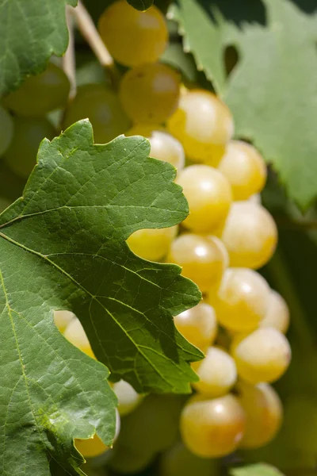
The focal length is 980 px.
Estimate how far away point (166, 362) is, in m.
0.185
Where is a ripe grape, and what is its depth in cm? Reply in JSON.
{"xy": [202, 126], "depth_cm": 20.9}
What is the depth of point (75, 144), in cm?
17.5
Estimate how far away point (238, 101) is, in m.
0.241
